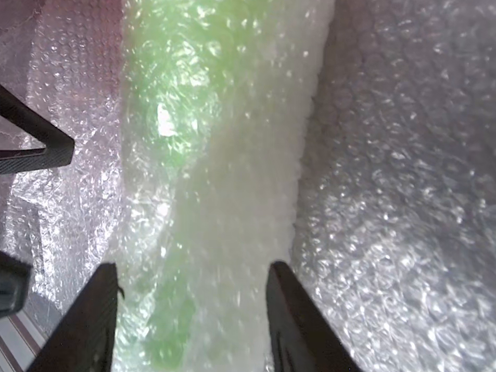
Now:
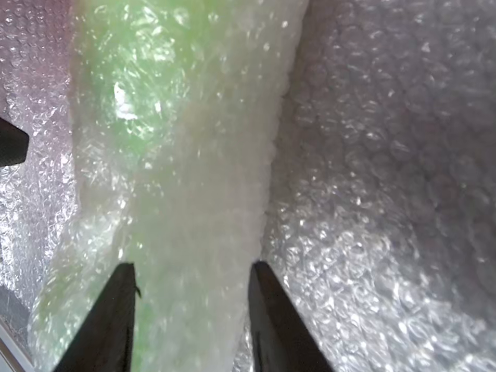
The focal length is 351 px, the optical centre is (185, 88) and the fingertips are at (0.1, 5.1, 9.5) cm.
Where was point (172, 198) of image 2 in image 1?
[207, 204]
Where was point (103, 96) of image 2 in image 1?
[149, 116]
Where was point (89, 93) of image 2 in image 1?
[137, 114]
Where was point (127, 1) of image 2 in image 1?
[169, 36]
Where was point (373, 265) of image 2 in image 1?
[402, 276]
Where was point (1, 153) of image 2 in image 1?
[53, 155]
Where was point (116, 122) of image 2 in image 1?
[159, 138]
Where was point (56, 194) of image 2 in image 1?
[96, 209]
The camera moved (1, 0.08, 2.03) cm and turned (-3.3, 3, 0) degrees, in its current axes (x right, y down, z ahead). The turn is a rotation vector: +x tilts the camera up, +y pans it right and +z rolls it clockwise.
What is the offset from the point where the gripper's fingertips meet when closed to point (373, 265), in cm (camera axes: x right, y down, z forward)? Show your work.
Same point in image 1: (402, 276)
Lens distortion: small
Without the rotation = (402, 276) rotated by (3.3, -3, 0) degrees = (372, 246)
Shift in y = 246 - 265 = -19 px
Pixels from centre = 246 - 88 = 158 px
Depth = (focal length · move down - pixels from centre · move ahead) / shift = (351 · 0.08 - 158 · 2.03) / (-19) = (28.08 - 320.74) / (-19) = -292.66 / (-19) = 15.4 cm
Right of the camera ≈ 8.3 cm
Down from the camera ≈ 7.3 cm
Offset = (right, down, depth) - fingertips = (8.3, 7.3, 15.4) - (0.1, 5.1, 9.5) = (8.2, 2.2, 5.9) cm
Between the fingers? no
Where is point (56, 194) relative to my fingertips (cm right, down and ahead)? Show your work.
Same point in image 1: (96, 209)
Lens distortion: small
Without the rotation = (96, 209) rotated by (3.3, -3, 0) degrees = (78, 188)
Shift in x = 78 - 56 = 22 px
Pixels from centre = 78 - 185 = -107 px
Depth = (focal length · move right - pixels from centre · move ahead) / shift = (351 · 1 - (-107) · 2.03) / 22 = (351 - (-217.21)) / 22 = 568.21 / 22 = 25.8 cm
Right of the camera ≈ -9.5 cm
Down from the camera ≈ 7.3 cm
Offset = (right, down, depth) - fingertips = (-9.5, 7.3, 25.8) - (0.1, 5.1, 9.5) = (-9.6, 2.2, 16.3) cm
Between the fingers? no
